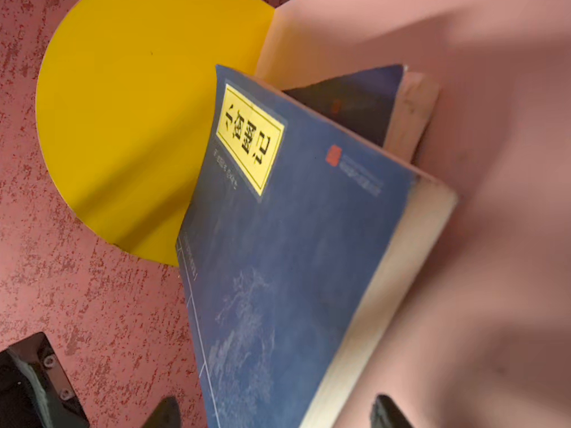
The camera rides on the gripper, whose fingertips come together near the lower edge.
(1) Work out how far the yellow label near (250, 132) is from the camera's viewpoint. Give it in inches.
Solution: 7.7 in
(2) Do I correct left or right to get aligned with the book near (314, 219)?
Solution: right
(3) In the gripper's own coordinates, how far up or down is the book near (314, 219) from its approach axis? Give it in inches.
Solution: up by 1.1 in
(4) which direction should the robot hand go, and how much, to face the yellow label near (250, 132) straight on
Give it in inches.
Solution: left by 0.3 in, up by 1.2 in
